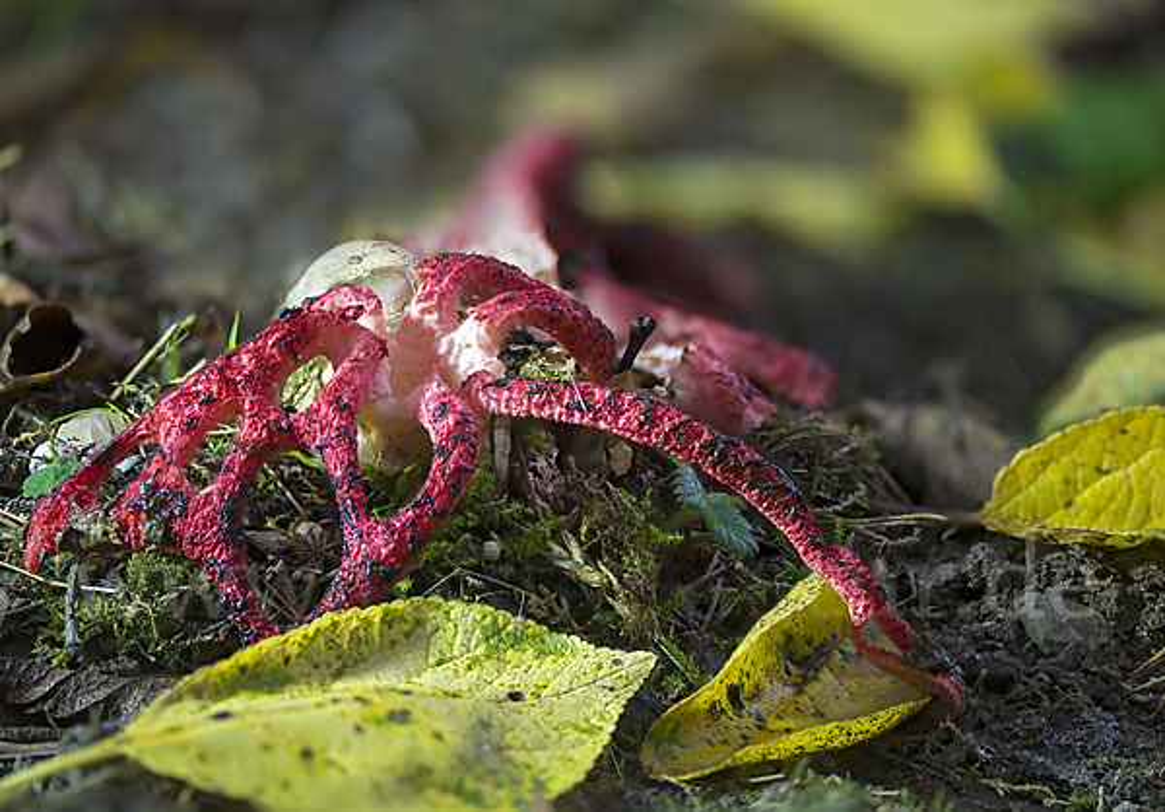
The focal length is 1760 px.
deeper of the red octopus stinkhorn mushroom located at x=445, y=401 and the spot at x=61, y=368: spot at x=61, y=368
lens-to-yellow fallen leaf located at x=783, y=694 distance (m): 0.237
the spot at x=377, y=577 z-depth (m): 0.222
the spot at x=552, y=537 camera range (m): 0.250
est. distance the spot at x=470, y=583 to the red octopus stinkhorn mushroom located at x=445, y=401 (m): 0.027
depth reading for the spot at x=470, y=583 (m): 0.243
